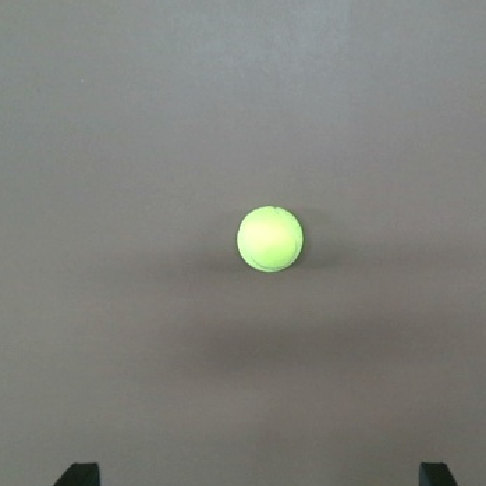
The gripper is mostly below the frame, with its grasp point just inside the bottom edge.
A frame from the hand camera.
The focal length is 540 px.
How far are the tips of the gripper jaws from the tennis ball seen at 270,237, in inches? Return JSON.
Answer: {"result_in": 15}
